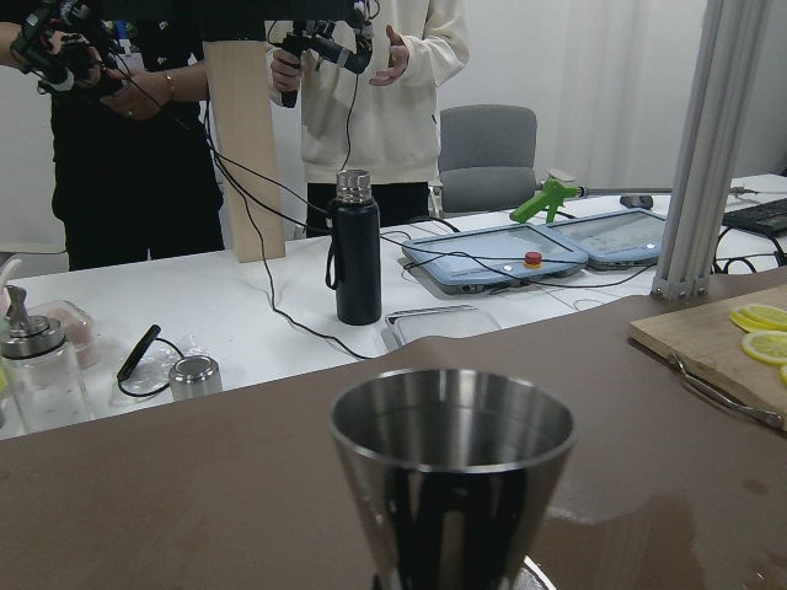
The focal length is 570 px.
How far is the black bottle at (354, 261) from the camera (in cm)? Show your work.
True size ≈ 23.1 cm
Edge pixels: (353, 170), (356, 324)
Size in the image = sqrt((356 - 353)^2 + (324 - 170)^2) = 154 px
Distance from the camera = focal length * true size / size in the image = 570 * 23.1 / 154 = 85.5 cm
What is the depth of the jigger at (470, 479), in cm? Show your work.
True size ≈ 6.8 cm
Edge pixels: (348, 479), (557, 479)
Size in the image = 557 - 348 = 209 px
Distance from the camera = focal length * true size / size in the image = 570 * 6.8 / 209 = 18.5 cm
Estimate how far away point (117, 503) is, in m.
0.407
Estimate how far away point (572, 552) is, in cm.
36.7
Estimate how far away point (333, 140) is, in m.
1.492
